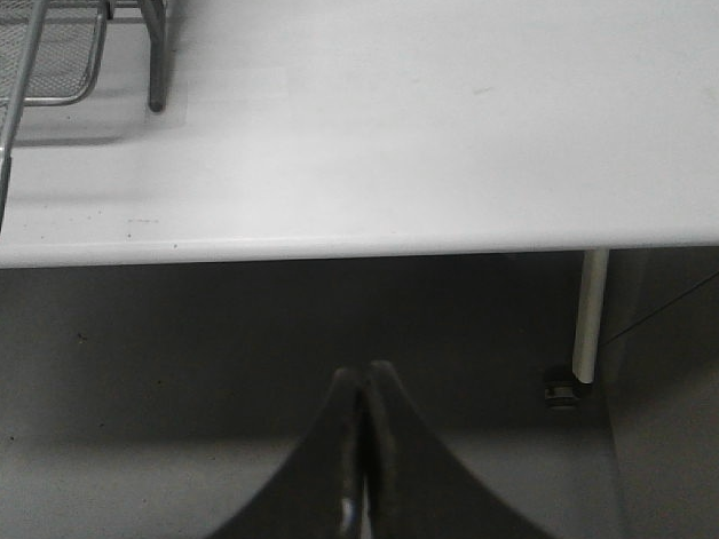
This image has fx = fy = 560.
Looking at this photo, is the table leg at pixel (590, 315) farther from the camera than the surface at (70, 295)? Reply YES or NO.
NO.
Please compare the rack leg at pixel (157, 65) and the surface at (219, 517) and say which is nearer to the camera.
The rack leg at pixel (157, 65).
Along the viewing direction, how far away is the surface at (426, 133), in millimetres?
Approximately 408 mm.
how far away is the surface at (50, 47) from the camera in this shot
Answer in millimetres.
Approximately 422 mm.
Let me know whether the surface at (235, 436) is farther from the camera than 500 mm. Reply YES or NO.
YES.
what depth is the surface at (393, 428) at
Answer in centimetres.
Approximately 8.6 cm.
